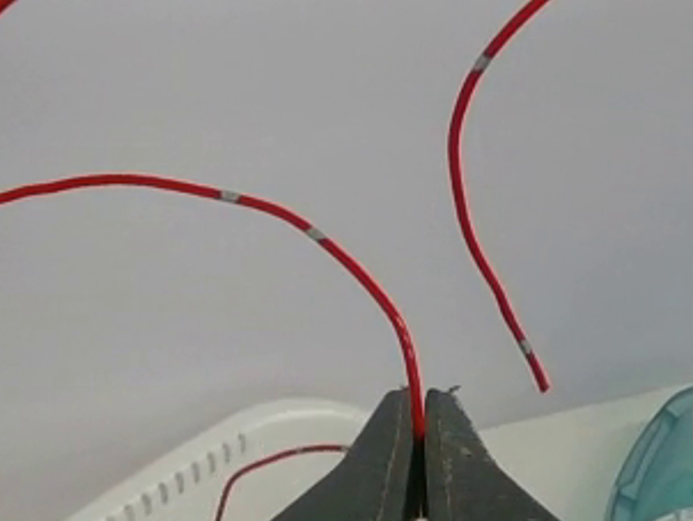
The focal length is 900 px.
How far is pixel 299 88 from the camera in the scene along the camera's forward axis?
1.507ft

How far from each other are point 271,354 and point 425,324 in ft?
0.37

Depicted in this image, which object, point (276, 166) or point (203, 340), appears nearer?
point (276, 166)

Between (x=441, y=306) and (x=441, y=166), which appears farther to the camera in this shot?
(x=441, y=306)

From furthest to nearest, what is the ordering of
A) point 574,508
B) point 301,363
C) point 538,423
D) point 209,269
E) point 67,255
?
point 538,423 → point 574,508 → point 301,363 → point 209,269 → point 67,255

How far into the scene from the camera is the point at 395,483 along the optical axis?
0.10 metres

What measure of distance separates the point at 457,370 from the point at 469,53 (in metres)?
0.29

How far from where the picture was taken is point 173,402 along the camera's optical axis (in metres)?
0.61

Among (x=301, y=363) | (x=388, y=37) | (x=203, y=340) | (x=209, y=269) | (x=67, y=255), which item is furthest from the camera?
(x=301, y=363)

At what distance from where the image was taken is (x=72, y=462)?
619mm

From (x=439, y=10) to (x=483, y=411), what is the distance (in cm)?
40.0

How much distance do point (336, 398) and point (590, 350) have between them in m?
0.23

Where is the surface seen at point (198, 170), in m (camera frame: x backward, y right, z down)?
(-0.476, -0.075, -0.046)

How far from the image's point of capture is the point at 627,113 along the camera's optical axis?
55.0 cm

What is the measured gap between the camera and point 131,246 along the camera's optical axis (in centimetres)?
50.0

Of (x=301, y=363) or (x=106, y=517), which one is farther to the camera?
(x=301, y=363)

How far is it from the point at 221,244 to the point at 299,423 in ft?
0.44

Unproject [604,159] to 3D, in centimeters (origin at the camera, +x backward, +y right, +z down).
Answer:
(-57.3, 16.7, -6.5)

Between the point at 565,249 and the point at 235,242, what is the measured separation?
0.24m

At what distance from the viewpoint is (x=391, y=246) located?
56.7cm

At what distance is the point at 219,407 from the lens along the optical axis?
24.69 inches

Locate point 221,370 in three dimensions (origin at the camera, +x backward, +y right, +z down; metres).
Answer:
(-0.600, -0.081, 0.073)

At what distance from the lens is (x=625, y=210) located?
2.030ft
